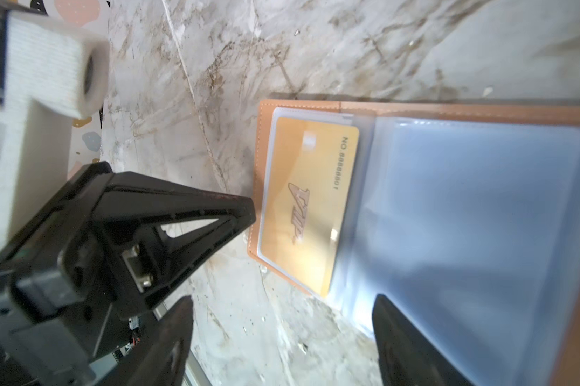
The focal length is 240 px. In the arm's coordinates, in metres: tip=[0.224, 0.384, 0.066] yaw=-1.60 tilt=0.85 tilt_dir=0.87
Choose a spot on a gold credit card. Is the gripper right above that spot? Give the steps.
Gold credit card: at (314, 147)
Going straight down, the gripper lands at: (334, 278)
Error right in the picture ≈ -0.010 m
Error up in the picture ≈ 0.066 m
Picture right, in the arm's axes = (cos(yaw), sin(yaw)) = (cos(-1.60), sin(-1.60)) = (-0.029, -1.000)
Picture up, in the arm's axes = (-sin(yaw), cos(yaw)) = (1.000, -0.029)
Move = error right × picture right + error up × picture up = -0.010 × (-0.029, -1.000) + 0.066 × (1.000, -0.029) = (0.066, 0.008) m
New position = tip + move = (0.224, 0.384) + (0.066, 0.008) = (0.290, 0.392) m
Distance to move = √(0.066² + 0.008²) = 0.066 m
Lined up (within 0.02 m)? 0.066 ≥ 0.02, so no
